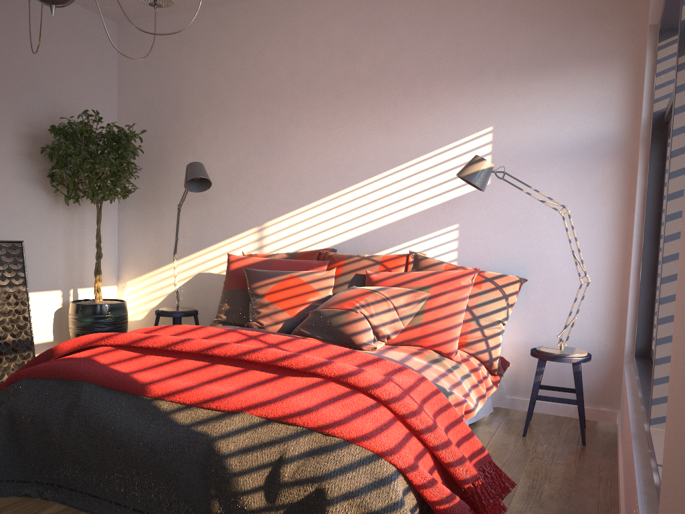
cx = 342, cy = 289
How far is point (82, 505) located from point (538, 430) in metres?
2.50

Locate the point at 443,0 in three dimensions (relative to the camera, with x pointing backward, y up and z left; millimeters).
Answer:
(-3987, 1946, -678)

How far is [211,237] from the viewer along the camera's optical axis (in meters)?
4.90

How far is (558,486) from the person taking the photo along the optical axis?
272 centimetres

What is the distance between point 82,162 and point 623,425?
385 centimetres

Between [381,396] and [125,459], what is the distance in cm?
101

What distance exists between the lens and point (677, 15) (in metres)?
3.03

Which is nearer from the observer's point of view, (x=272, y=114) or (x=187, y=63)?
(x=272, y=114)

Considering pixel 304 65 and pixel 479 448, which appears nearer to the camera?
pixel 479 448

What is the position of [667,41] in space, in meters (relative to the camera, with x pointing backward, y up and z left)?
(-3.25, 1.36, -1.78)

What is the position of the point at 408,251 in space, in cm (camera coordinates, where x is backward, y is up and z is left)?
(-420, 27, -47)

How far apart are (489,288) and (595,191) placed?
894 millimetres

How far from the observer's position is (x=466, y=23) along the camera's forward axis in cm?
393

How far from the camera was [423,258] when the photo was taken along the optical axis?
155 inches

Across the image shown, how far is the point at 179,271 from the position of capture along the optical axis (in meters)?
5.06

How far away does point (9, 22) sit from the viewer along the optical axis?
4.26m

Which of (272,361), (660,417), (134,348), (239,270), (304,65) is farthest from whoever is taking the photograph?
(304,65)

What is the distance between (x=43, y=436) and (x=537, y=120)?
329cm

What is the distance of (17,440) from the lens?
98.2 inches

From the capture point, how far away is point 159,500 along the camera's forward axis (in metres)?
2.23

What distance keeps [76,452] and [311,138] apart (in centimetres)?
287

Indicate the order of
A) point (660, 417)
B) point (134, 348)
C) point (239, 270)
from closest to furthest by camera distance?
point (660, 417)
point (134, 348)
point (239, 270)

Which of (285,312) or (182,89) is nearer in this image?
(285,312)
